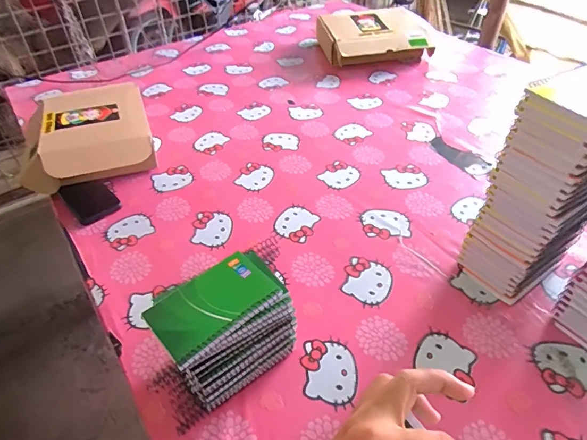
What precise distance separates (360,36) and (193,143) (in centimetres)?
57.0

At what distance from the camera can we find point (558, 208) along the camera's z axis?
0.49 meters

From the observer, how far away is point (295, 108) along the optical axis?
1007mm

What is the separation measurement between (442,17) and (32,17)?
1.63 metres

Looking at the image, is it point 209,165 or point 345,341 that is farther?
point 209,165

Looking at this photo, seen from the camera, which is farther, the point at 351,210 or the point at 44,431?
the point at 44,431

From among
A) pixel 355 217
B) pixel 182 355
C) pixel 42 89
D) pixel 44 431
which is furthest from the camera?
pixel 44 431

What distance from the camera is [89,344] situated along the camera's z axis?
59.60 inches

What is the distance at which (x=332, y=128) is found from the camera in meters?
0.94

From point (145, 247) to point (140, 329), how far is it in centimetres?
15.9

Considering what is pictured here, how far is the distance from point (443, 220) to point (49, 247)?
1.35m

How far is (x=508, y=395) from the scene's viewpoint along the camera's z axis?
51.2 centimetres

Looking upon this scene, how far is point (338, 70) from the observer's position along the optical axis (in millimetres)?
1143

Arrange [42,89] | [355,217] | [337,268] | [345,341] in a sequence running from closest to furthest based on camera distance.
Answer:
1. [345,341]
2. [337,268]
3. [355,217]
4. [42,89]

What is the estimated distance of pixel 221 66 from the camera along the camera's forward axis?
1194mm

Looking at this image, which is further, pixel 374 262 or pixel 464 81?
pixel 464 81

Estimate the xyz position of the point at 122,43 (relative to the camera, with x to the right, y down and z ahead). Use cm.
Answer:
(-57.2, -58.9, 136.7)

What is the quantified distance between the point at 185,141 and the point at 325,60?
1.737 feet

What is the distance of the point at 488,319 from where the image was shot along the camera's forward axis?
1.922 feet

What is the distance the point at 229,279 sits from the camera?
468 millimetres

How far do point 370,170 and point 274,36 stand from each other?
2.460 feet

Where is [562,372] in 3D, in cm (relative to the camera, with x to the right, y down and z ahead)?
(33.2, 19.0, 52.9)

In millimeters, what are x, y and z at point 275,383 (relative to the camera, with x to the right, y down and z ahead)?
(-23, 205, 521)
